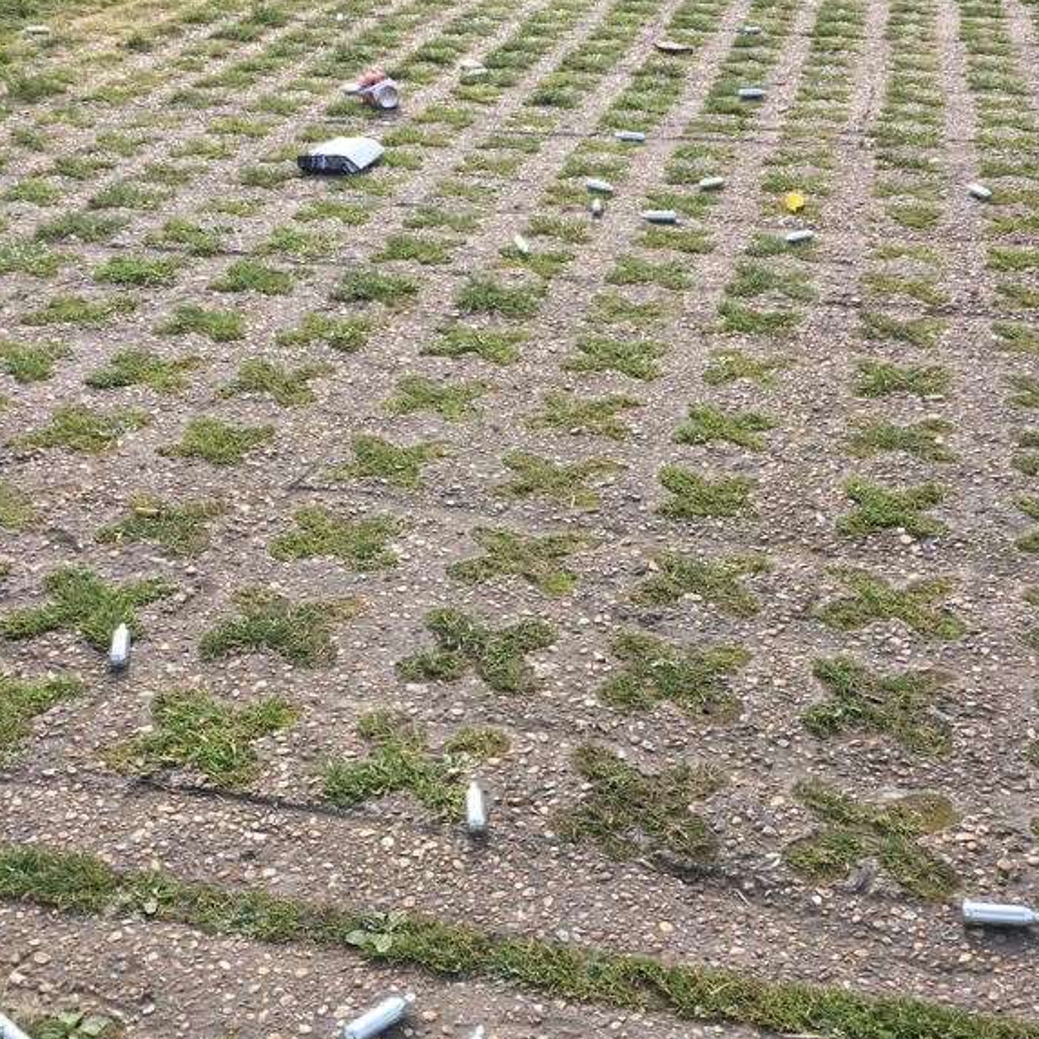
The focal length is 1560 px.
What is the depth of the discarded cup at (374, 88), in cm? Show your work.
Edge pixels: (341, 90), (400, 90)
Real size ≈ 27.8 cm
Size in the image = 400 - 341 = 59 px
Distance = focal length * real size / size in the image = 1560 * 27.8 / 59 = 735.1 cm
